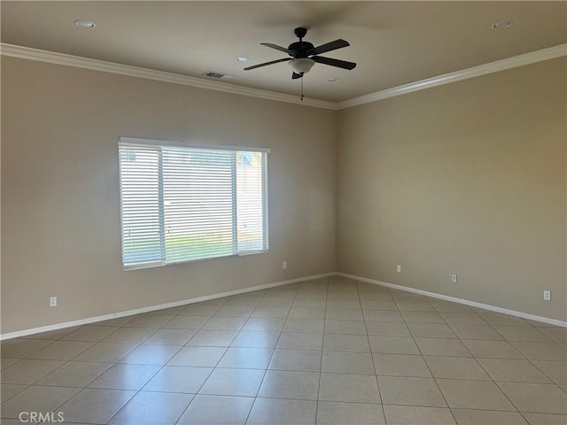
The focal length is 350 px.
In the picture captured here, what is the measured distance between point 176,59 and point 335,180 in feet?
11.2

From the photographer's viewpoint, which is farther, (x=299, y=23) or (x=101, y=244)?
(x=101, y=244)

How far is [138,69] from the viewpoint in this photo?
4.38m

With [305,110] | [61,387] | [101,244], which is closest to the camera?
[61,387]

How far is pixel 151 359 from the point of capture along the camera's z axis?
327 centimetres

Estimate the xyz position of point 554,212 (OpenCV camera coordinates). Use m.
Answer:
(3.02, 0.00, 3.94)

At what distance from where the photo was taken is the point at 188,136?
482 centimetres

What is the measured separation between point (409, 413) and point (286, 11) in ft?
10.6

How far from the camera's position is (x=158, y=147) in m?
4.59

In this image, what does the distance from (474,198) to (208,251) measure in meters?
3.67

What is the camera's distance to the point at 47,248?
3.92m

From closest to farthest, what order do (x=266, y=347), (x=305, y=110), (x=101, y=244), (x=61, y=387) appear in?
(x=61, y=387), (x=266, y=347), (x=101, y=244), (x=305, y=110)

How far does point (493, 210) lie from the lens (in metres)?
4.41

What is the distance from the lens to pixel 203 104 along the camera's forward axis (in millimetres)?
4949

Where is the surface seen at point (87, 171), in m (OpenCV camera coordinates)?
(-2.28, -0.48, 4.12)

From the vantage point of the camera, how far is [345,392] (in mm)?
2695

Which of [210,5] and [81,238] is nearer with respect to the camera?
[210,5]

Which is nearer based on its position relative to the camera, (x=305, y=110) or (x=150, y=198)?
(x=150, y=198)

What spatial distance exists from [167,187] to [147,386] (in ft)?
8.45

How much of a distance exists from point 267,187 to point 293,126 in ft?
3.77

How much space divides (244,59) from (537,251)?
4.03 m

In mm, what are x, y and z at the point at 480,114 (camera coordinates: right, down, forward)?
(2507, -1245, 4500)

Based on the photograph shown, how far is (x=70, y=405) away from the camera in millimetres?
2555
